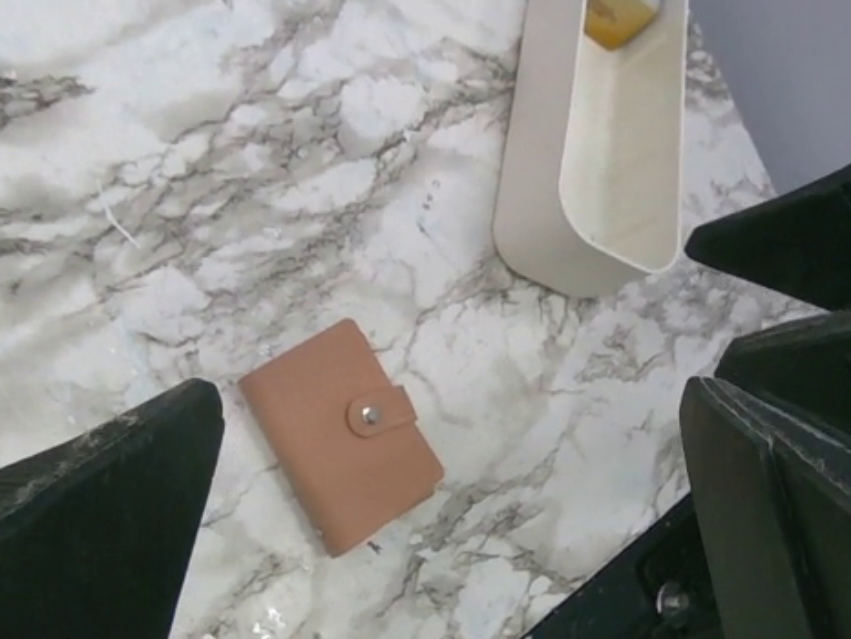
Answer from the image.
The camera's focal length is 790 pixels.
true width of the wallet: 3 inches
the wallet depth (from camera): 16 inches
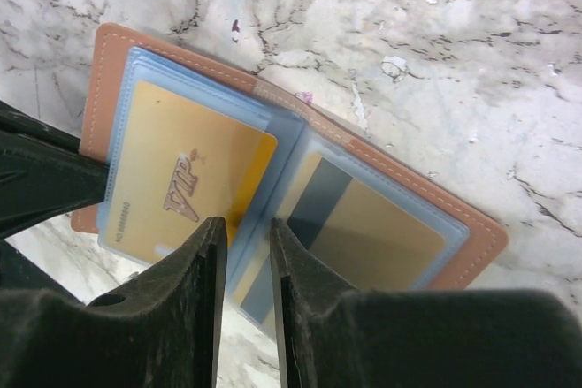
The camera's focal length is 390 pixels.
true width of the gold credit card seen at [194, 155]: 2 inches
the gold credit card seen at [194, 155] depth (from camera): 6 inches
